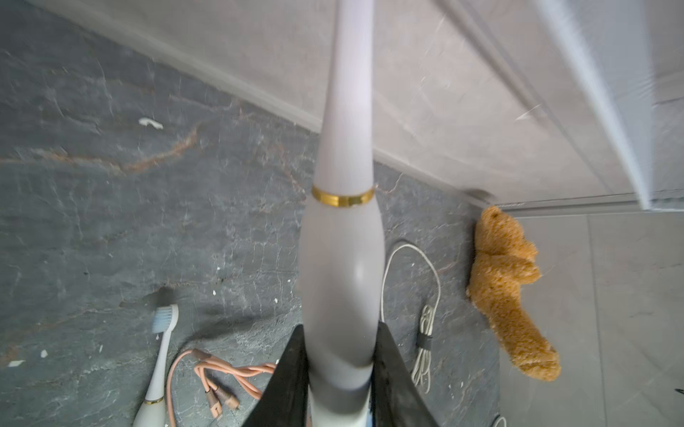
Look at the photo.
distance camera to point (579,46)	0.20m.
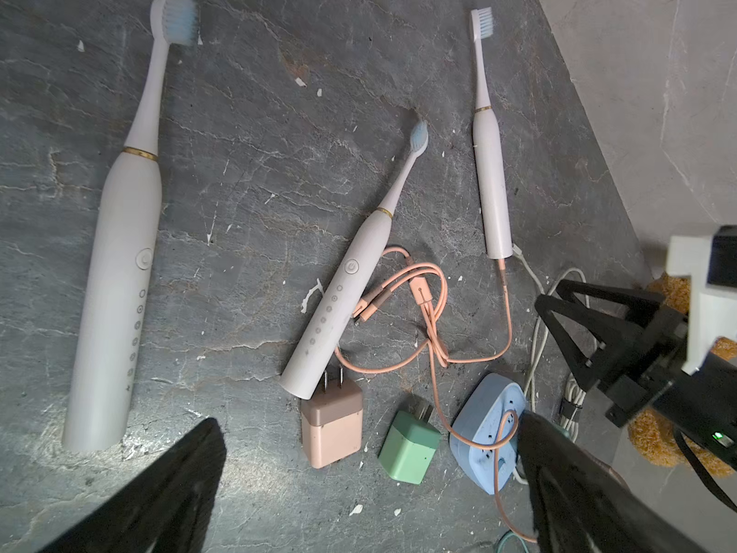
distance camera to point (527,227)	0.37m.
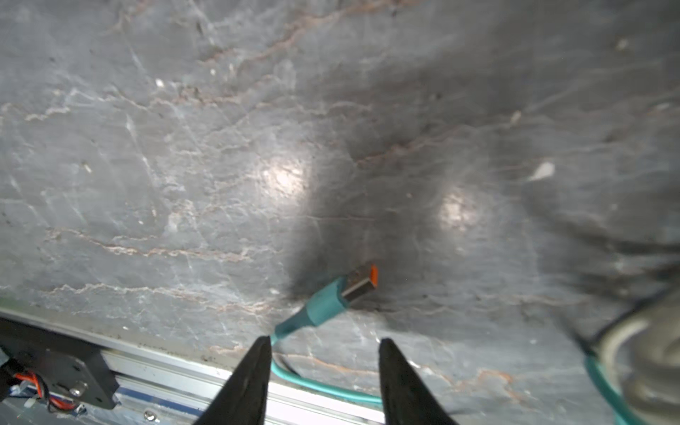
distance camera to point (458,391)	0.11m.
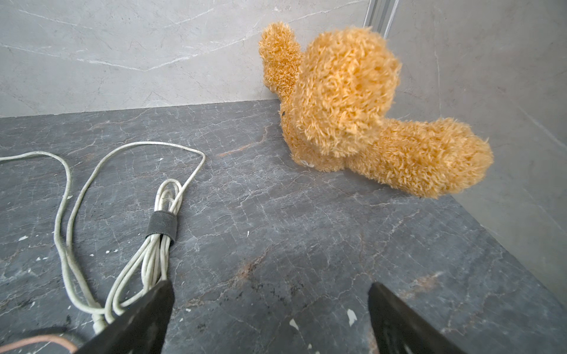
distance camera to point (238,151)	0.30m.
